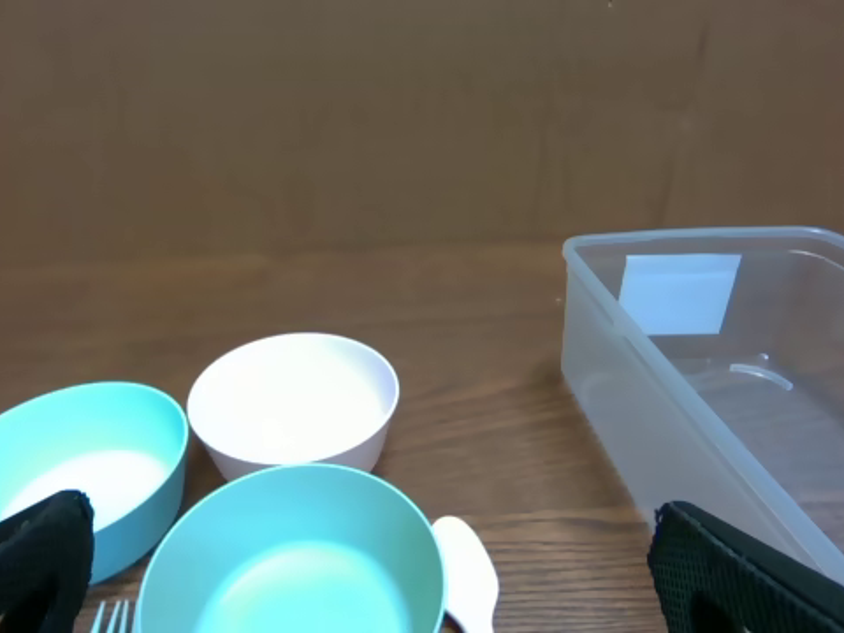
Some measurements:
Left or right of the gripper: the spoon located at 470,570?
right
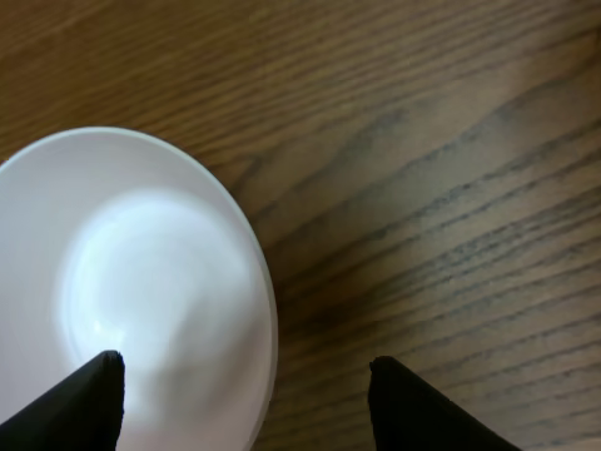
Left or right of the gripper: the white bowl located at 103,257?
left
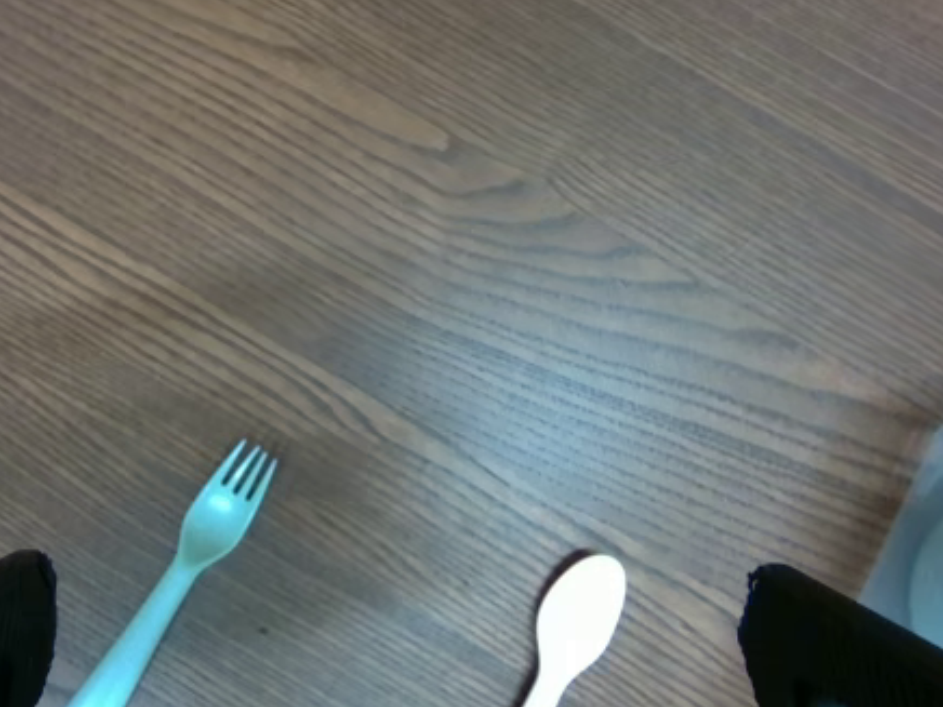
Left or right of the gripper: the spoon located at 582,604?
right
